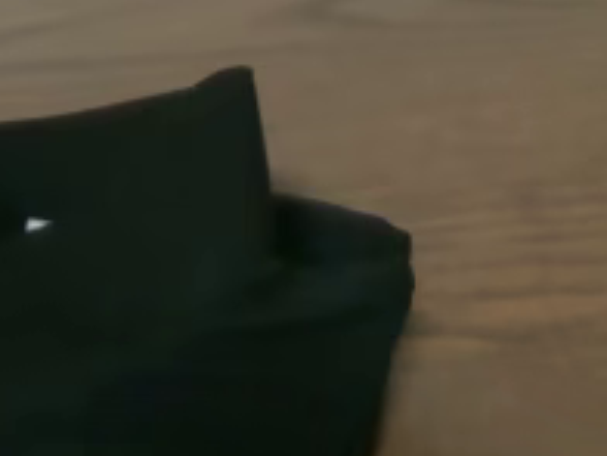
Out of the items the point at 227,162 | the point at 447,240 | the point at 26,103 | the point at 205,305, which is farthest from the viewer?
the point at 26,103

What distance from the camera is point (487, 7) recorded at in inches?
19.67

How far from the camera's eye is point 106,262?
0.293 m

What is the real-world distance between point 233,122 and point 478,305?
0.102 meters

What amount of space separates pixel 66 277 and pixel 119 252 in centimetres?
1.5

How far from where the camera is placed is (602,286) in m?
0.333

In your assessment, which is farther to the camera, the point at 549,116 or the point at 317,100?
the point at 317,100

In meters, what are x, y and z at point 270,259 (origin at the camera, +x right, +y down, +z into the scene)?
(-0.008, 0.008, 0.292)

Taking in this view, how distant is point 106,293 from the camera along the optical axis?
28.5cm

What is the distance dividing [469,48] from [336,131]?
0.284ft

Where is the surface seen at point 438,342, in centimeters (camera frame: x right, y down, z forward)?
(4.5, 3.7, 33.0)

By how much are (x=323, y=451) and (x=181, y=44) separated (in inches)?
11.64

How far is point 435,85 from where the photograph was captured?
45.0 cm

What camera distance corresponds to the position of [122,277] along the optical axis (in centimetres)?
28.8

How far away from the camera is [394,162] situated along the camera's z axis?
411 millimetres

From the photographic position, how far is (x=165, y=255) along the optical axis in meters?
0.290

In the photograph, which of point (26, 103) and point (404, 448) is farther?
point (26, 103)

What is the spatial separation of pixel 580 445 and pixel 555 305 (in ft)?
0.189

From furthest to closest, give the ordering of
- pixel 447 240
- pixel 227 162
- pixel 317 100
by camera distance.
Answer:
pixel 317 100 → pixel 447 240 → pixel 227 162

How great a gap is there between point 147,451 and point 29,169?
0.352ft

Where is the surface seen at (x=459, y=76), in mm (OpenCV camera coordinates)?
(72, -69, 454)

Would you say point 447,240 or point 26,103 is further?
point 26,103

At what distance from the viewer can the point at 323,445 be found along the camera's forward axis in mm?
280
